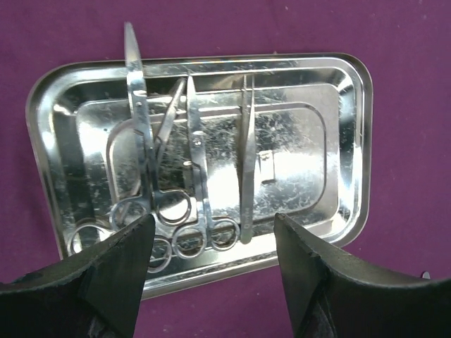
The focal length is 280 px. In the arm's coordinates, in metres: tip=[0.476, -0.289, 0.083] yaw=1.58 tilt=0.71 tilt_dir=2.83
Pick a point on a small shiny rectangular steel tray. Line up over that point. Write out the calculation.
Small shiny rectangular steel tray: pixel (313, 98)
Going straight down, the gripper lands at: (196, 191)
Gap right in the image ≈ 0.095 m
Gap up in the image ≈ 0.070 m
Image right, in the arm's axes = (cos(yaw), sin(yaw)) = (cos(1.58), sin(1.58)) = (-0.009, 1.000)
Image up, in the arm's axes = (-sin(yaw), cos(yaw)) = (-1.000, -0.009)
Move = gap right × image right + gap up × image up = 0.095 × (-0.009, 1.000) + 0.070 × (-1.000, -0.009) = (-0.071, 0.094) m
Goal = tip + move = (0.476, -0.289) + (-0.071, 0.094) = (0.405, -0.195) m
Distance to move = √((-0.071)² + 0.094²) = 0.118 m
Lined up before the move (within 0.02 m)? 0.118 ≥ 0.02, so no
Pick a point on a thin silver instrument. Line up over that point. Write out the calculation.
Thin silver instrument: pixel (206, 224)
Going straight down, the gripper lands at: (196, 191)
Gap right in the image ≈ 0.007 m
Gap up in the image ≈ -0.027 m
Image right, in the arm's axes = (cos(yaw), sin(yaw)) = (cos(1.58), sin(1.58)) = (-0.009, 1.000)
Image up, in the arm's axes = (-sin(yaw), cos(yaw)) = (-1.000, -0.009)
Move = gap right × image right + gap up × image up = 0.007 × (-0.009, 1.000) + (-0.027) × (-1.000, -0.009) = (0.027, 0.007) m
Goal = tip + move = (0.476, -0.289) + (0.027, 0.007) = (0.503, -0.282) m
Distance to move = √(0.027² + 0.007²) = 0.028 m
Lined up before the move (within 0.02 m)? 0.028 ≥ 0.02, so no
